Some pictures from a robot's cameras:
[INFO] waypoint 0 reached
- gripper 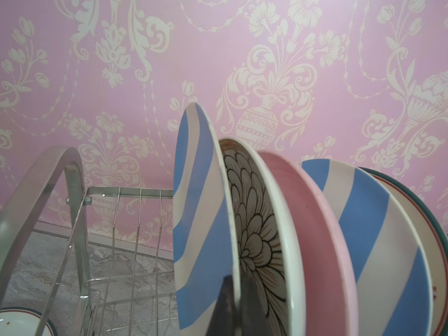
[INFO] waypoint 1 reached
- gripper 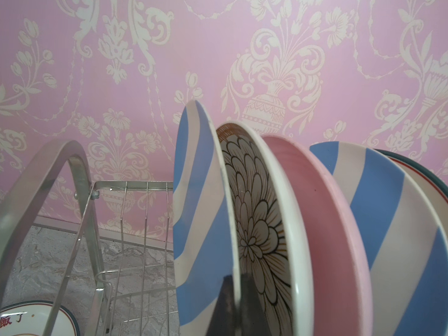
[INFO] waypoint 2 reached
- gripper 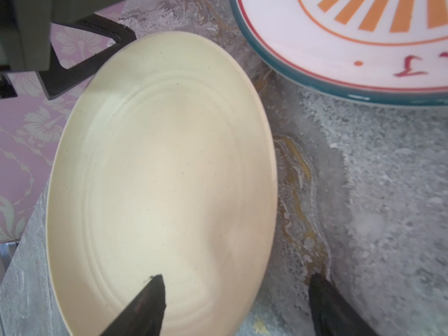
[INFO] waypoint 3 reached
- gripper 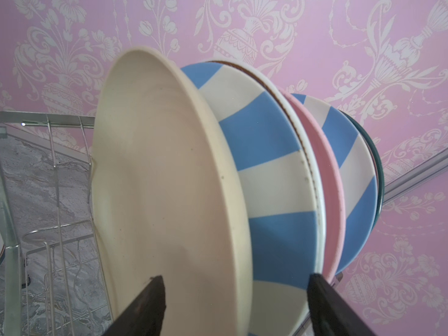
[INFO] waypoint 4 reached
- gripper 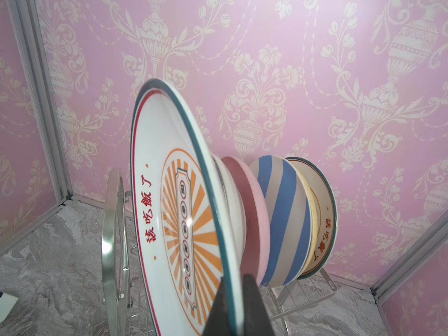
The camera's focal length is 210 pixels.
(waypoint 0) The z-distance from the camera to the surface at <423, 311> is 5 inches.
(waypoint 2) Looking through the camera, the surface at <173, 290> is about 5 inches away.
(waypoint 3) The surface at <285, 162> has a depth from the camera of 4 inches.
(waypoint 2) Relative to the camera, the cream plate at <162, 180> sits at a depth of 6 inches.
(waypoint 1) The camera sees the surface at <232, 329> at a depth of 3 inches.
